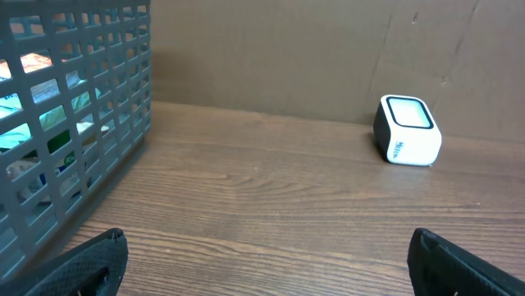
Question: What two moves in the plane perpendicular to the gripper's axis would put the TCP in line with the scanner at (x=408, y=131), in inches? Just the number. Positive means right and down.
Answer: (9.7, 3.9)

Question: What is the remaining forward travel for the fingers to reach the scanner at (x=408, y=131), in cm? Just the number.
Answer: 34.8

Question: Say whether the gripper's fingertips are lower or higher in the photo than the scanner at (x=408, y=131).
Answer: lower

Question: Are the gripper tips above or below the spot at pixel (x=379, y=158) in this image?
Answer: below

